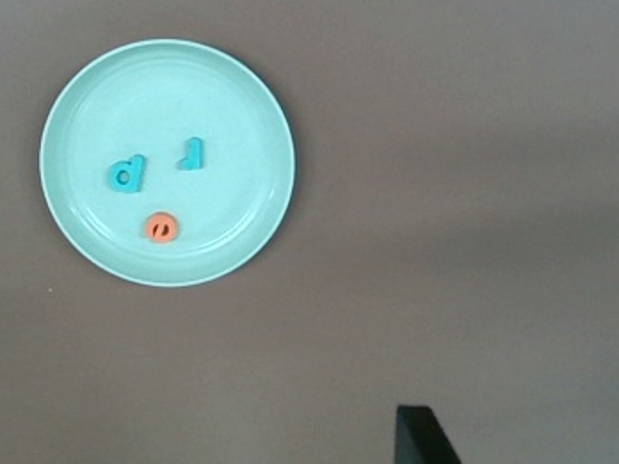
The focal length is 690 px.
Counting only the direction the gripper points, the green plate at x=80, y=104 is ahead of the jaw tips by 38.9 cm.
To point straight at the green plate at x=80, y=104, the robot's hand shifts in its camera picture up.
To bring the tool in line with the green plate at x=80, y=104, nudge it left.
